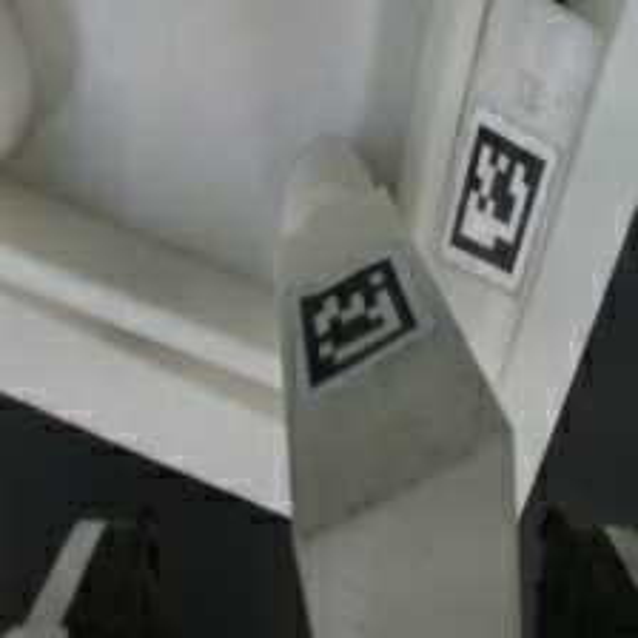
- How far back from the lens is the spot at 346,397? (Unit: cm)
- Approximately 7.3 cm.
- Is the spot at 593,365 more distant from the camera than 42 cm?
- No
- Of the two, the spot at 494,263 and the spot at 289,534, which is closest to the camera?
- The spot at 494,263.
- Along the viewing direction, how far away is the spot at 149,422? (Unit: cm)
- 14.4 cm, roughly.
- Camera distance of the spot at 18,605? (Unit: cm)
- Somewhere near 20.2 cm.
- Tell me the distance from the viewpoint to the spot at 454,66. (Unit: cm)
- It's 11.4 cm away.
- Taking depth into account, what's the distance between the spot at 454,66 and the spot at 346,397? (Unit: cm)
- Estimated: 6.7 cm.
